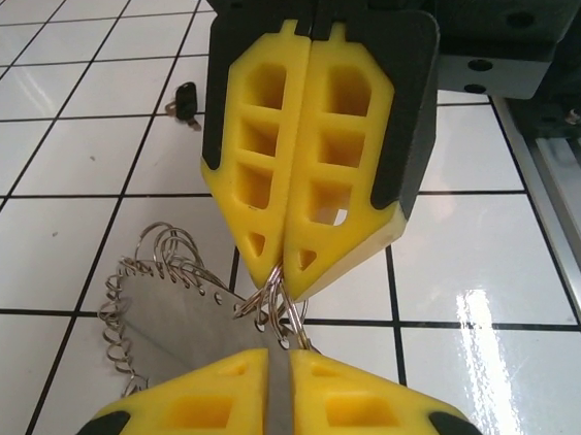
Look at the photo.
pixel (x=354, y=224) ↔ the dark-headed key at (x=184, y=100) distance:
0.318 m
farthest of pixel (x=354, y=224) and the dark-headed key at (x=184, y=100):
The dark-headed key at (x=184, y=100)
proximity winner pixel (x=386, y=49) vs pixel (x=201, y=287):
Pixel (x=386, y=49)
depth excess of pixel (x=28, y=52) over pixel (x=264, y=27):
0.377 m
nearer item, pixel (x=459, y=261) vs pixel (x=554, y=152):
Pixel (x=459, y=261)
